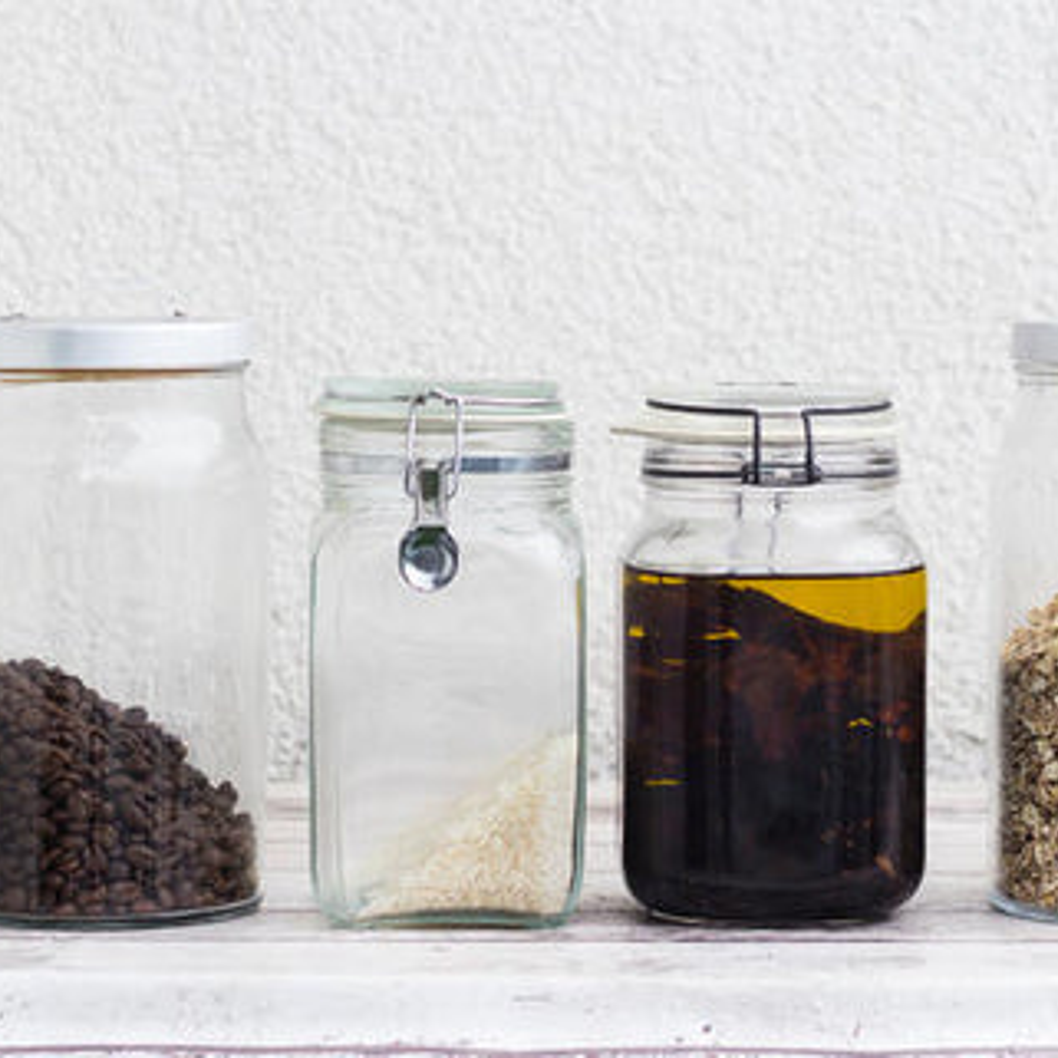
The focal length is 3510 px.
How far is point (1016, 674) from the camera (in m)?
1.386
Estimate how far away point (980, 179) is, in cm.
170.2
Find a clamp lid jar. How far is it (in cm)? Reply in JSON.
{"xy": [446, 657], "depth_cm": 135.9}
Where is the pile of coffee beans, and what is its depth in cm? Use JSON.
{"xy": [70, 805], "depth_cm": 134.3}
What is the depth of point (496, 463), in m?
1.359
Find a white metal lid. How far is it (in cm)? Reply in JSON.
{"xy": [100, 344], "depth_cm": 134.6}
